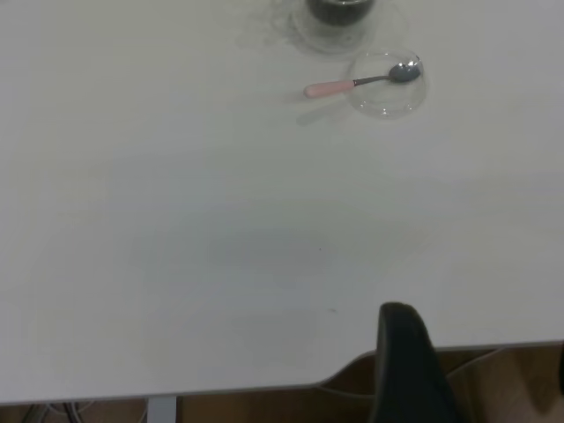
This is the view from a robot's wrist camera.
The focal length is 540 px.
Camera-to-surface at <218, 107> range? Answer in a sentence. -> From the viewpoint of this photo, the surface at <218, 107> is 56.2 cm away.
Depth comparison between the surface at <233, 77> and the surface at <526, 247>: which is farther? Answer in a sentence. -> Of the surface at <233, 77> and the surface at <526, 247>, the camera is farther from the surface at <233, 77>.
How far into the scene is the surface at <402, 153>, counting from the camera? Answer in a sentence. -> The estimated depth of the surface at <402, 153> from the camera is 53.8 cm.
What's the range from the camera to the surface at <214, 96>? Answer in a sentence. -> From where the picture was taken, the surface at <214, 96> is about 56.7 cm away.
